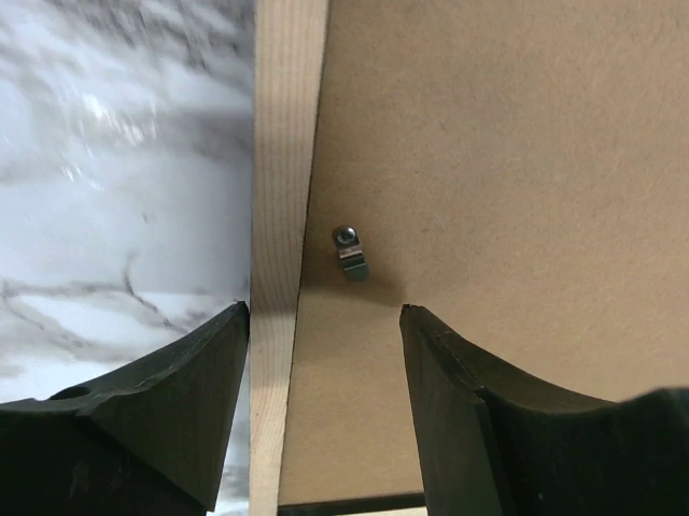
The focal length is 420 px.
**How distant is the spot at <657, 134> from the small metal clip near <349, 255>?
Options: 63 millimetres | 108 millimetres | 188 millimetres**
108 millimetres

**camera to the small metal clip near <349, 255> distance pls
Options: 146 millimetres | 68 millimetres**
146 millimetres

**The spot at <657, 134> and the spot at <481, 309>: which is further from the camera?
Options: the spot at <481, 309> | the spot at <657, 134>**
the spot at <481, 309>

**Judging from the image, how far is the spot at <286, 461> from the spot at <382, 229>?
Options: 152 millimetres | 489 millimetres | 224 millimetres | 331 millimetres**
152 millimetres

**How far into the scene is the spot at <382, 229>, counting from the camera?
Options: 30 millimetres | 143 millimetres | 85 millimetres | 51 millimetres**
143 millimetres

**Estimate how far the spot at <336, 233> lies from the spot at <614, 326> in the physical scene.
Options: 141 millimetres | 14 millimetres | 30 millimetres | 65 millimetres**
141 millimetres

